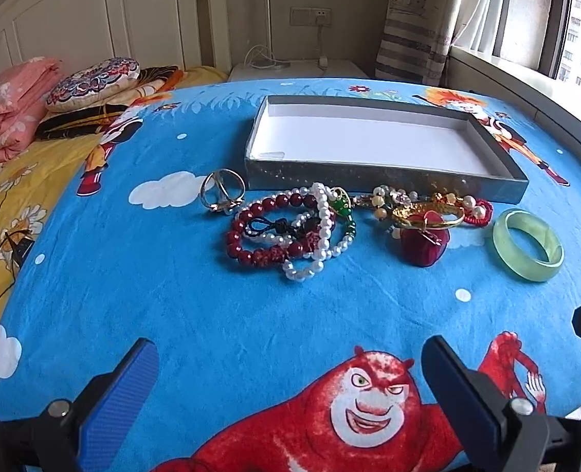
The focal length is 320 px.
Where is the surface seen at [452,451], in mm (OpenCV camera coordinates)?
(91, 118, 129)

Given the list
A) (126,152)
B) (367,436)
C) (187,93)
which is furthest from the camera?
(187,93)

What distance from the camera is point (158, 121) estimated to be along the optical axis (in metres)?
0.421

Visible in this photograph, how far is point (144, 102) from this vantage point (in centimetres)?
49.7

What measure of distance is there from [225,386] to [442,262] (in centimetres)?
17.9

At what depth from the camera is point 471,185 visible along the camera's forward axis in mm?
268

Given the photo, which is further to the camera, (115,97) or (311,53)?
(311,53)

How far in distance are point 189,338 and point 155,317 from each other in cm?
3.1

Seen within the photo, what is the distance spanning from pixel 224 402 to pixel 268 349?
4.2cm

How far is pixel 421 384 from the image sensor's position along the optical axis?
0.525 feet

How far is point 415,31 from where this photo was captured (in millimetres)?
864

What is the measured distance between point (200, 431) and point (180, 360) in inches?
1.83

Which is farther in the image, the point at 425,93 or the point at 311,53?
the point at 311,53

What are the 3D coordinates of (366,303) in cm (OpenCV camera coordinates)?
(5.0, 4.4, 20.2)

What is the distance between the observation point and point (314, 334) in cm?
18.8

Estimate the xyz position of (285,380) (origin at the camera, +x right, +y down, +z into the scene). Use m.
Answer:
(-0.003, 0.081, 0.167)

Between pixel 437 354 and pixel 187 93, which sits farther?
pixel 187 93

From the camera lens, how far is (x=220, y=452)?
13.6 centimetres

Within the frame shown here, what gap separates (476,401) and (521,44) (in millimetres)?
1215

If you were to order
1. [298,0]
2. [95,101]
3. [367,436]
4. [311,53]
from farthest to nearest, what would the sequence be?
[311,53] → [298,0] → [95,101] → [367,436]

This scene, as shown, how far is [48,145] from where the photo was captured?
81.3cm

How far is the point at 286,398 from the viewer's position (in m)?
0.159

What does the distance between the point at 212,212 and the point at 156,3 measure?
126.5cm
